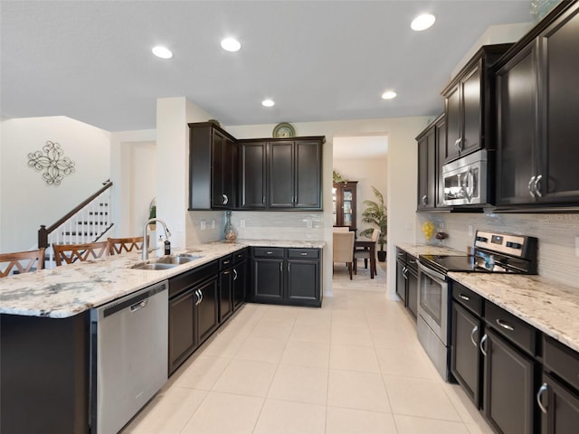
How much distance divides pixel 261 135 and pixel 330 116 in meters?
1.19

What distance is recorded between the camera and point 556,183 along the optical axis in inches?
53.6

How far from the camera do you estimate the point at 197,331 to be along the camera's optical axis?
2.42 metres

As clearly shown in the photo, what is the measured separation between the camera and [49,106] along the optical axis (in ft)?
12.0

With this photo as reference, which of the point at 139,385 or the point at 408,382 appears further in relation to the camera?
the point at 408,382

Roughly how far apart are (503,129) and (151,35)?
2.77 metres

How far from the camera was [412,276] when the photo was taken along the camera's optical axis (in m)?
3.13

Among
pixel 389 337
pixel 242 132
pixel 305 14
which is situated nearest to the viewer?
pixel 305 14

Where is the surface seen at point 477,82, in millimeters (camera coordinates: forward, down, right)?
(1980, -1015, 1418)

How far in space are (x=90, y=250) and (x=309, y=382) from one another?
2.53 m

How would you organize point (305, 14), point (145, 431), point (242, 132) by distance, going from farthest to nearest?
point (242, 132) → point (305, 14) → point (145, 431)

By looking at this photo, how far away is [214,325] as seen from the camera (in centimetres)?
279

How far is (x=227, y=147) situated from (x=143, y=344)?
2821mm

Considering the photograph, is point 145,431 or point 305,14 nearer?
point 145,431

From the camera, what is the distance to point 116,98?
134 inches

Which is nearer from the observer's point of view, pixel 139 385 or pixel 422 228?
pixel 139 385

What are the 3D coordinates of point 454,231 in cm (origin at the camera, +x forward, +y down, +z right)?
(338, 18, 213)

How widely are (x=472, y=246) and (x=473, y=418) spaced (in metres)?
1.66

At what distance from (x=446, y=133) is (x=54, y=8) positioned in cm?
334

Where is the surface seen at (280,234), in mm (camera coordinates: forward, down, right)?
(4363, 294, -143)

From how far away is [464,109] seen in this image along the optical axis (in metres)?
2.18

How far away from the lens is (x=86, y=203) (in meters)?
5.20

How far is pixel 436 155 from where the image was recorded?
3088 mm
